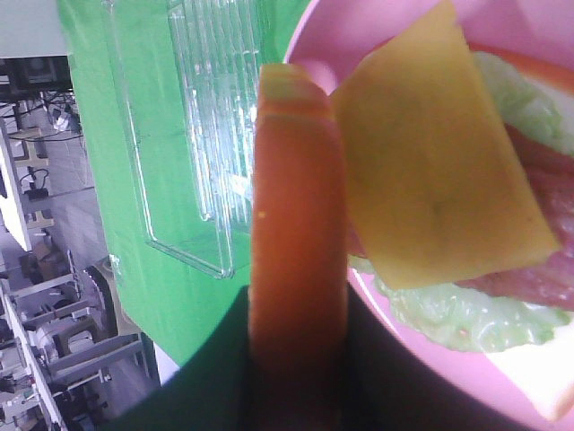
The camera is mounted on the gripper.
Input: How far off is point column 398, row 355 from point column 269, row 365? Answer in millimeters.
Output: Roughly 24 mm.
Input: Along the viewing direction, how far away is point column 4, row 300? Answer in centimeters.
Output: Roughly 316.9 cm.
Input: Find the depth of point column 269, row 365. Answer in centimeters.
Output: Roughly 7.9 cm.
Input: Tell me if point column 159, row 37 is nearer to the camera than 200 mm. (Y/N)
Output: N.
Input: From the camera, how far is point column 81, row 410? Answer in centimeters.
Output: Roughly 319.9 cm.
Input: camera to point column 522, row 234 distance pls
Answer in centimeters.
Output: Roughly 13.3 cm.
